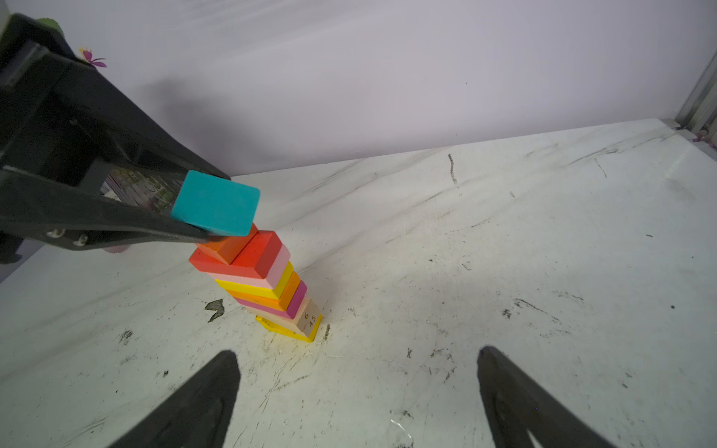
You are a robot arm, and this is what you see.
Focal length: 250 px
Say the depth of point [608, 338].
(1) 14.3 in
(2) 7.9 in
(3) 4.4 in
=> (2)
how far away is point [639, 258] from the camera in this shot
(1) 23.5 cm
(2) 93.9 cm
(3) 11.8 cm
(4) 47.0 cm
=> (1)
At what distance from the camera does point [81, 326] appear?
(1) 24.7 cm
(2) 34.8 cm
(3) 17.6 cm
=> (2)
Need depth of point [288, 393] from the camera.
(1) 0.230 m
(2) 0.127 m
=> (1)
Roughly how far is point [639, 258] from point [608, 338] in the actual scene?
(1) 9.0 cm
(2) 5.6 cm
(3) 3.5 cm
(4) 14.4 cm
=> (1)
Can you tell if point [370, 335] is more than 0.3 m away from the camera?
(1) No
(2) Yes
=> (1)
